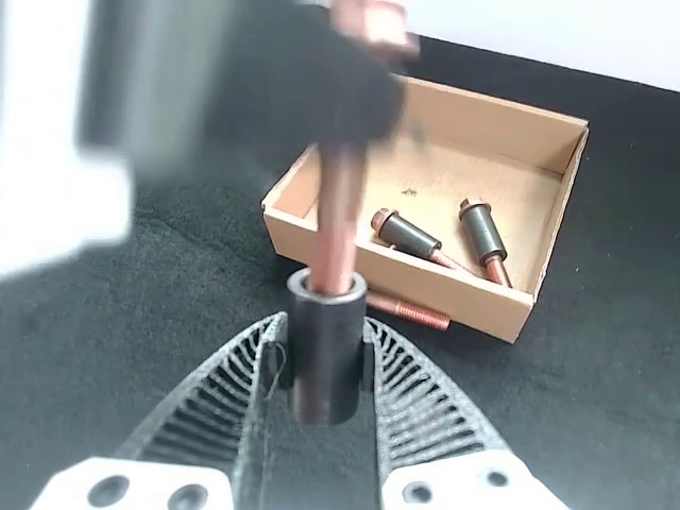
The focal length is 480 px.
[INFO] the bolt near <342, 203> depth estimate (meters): 0.114
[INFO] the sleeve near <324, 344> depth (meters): 0.120
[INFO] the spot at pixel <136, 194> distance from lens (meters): 0.347
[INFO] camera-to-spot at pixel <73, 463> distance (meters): 0.237
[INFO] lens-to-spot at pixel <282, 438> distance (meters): 0.242
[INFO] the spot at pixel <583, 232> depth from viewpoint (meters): 0.311
